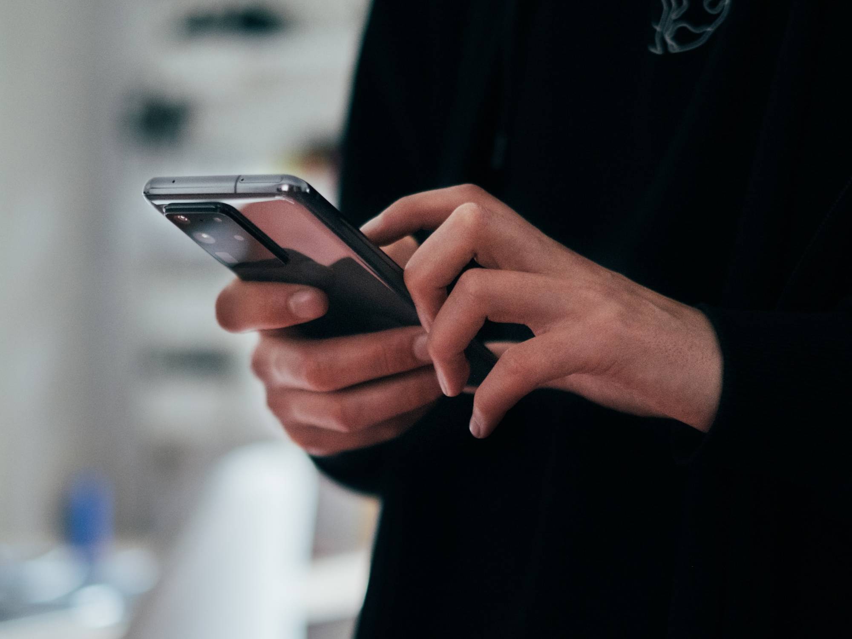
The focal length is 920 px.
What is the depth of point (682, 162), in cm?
37.6
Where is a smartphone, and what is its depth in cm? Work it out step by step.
Location: (295, 248)
Edges: (156, 177), (494, 361)
Apparent size = √((494 - 156)² + (361 - 177)²) = 385 px
True size ≈ 14.5 cm
Distance from the camera = focal length · true size / apparent size = 920 · 14.5 / 385 = 34.6 cm
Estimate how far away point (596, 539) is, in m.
0.386
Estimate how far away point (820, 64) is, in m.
0.354
